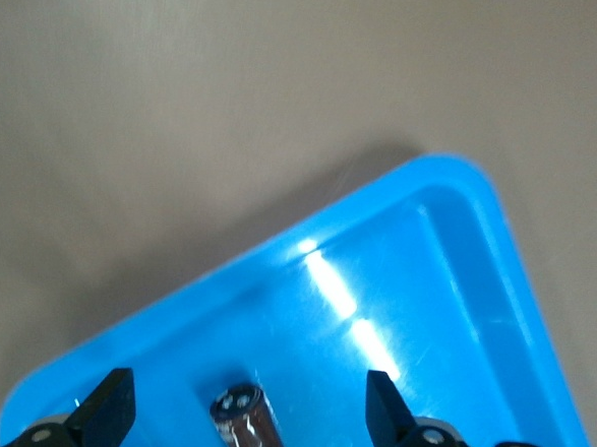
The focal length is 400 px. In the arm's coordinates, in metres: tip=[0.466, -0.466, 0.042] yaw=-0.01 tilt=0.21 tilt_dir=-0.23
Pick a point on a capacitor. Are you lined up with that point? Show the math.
Capacitor: pixel (249, 431)
Spot straight below the gripper: (237, 348)
Error right in the image ≈ 0.001 m
Error up in the image ≈ -0.032 m
Image right, in the arm's axes = (cos(yaw), sin(yaw)) = (cos(-0.01), sin(-0.01)) = (1.000, -0.010)
Image up, in the arm's axes = (-sin(yaw), cos(yaw)) = (0.010, 1.000)
Move = error right · image right + error up · image up = 0.001 · (1.000, -0.010) + (-0.032) · (0.010, 1.000) = (0.001, -0.032) m
New position = tip + move = (0.466, -0.466) + (0.001, -0.032) = (0.467, -0.498) m
Length of the move = √(0.001² + (-0.032)²) = 0.032 m
Lined up (within 0.02 m)? 0.032 ≥ 0.02, so no
